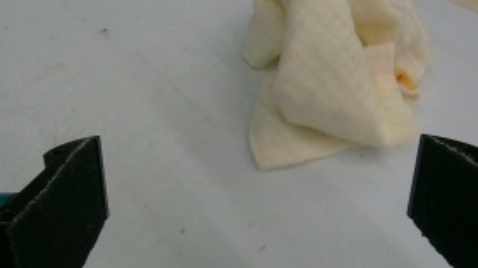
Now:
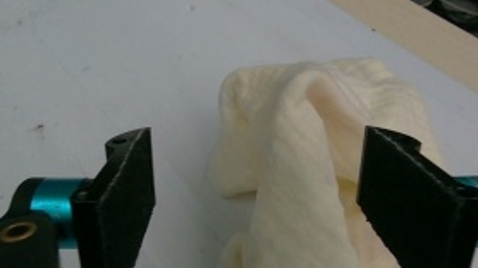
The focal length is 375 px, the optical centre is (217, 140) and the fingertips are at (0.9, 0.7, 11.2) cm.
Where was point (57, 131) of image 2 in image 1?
[118, 33]
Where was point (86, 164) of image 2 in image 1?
[145, 53]
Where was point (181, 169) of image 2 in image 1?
[220, 53]
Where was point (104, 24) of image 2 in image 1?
out of view
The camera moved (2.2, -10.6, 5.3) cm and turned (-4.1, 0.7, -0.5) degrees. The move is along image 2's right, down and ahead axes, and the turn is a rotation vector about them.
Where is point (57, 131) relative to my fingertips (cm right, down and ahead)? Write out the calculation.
Same point in image 1: (118, 33)
Lens distortion: small
Without the rotation = (118, 33) rotated by (4.1, -0.7, 0.5) degrees = (112, 2)
Parallax in y = 2 - 131 = -129 px
Pixels from centre = 2 - 140 = -138 px
Depth = (focal length * move down - pixels from centre * move ahead) / parallax = (375 * (-10.6) - (-138) * 5.3) / (-129) = (-3975 - (-731.4)) / (-129) = -3243.6 / (-129) = 25.1 cm
Right of the camera = (x - centre x) * depth / focal length = (57 - 217) * 25.1 / 375 = -10.7 cm
Down from the camera = (y - centre y) * depth / focal length = (131 - 140) * 25.1 / 375 = -0.6 cm
From the fingertips = (right, down, depth) - fingertips = (-10.7, -0.6, 25.1) - (0.9, 0.7, 11.2) = (-11.6, -1.3, 13.9) cm
If I closed now, would that point be between the fingertips? no
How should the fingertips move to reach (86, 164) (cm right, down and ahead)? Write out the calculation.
Same point in image 1: (145, 53)
Lens distortion: small
Without the rotation = (145, 53) rotated by (4.1, -0.7, 0.5) degrees = (140, 23)
Parallax in y = 23 - 164 = -141 px
Pixels from centre = 23 - 140 = -117 px
Depth = (focal length * move down - pixels from centre * move ahead) / parallax = (375 * (-10.6) - (-117) * 5.3) / (-141) = (-3975 - (-620.1)) / (-141) = -3354.9 / (-141) = 23.8 cm
Right of the camera = (x - centre x) * depth / focal length = (86 - 217) * 23.8 / 375 = -8.3 cm
Down from the camera = (y - centre y) * depth / focal length = (164 - 140) * 23.8 / 375 = 1.5 cm
From the fingertips = (right, down, depth) - fingertips = (-8.3, 1.5, 23.8) - (0.9, 0.7, 11.2) = (-9.2, 0.8, 12.6) cm
If I closed now, would that point be between the fingertips? no
